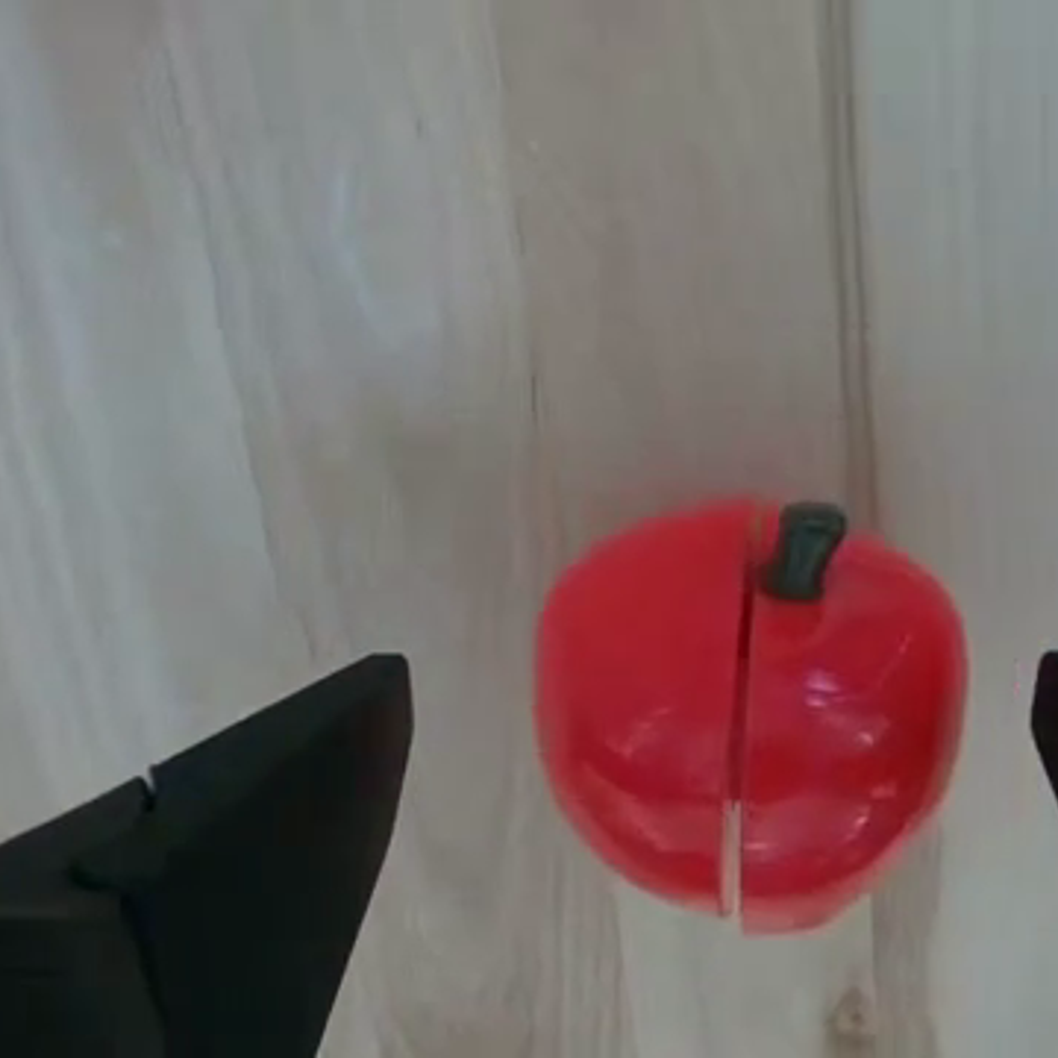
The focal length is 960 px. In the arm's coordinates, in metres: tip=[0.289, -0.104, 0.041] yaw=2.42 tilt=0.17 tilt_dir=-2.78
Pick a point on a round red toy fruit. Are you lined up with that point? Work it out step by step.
Round red toy fruit: pixel (750, 642)
Going straight down, the gripper lands at: (733, 704)
Offset right in the picture ~ 0.001 m
Offset up in the picture ~ 0.008 m
Picture right, in the arm's axes = (cos(yaw), sin(yaw)) = (cos(2.42), sin(2.42)) = (-0.751, 0.661)
Picture up, in the arm's axes = (-sin(yaw), cos(yaw)) = (-0.661, -0.751)
Move = offset right * picture right + offset up * picture up = 0.001 * (-0.751, 0.661) + 0.008 * (-0.661, -0.751) = (-0.006, -0.005) m
Target = tip + move = (0.289, -0.104) + (-0.006, -0.005) = (0.283, -0.109) m
Distance to move = sqrt((-0.006)**2 + (-0.005)**2) = 0.008 m
Lined up (within 0.02 m)? 0.008 < 0.02, so yes
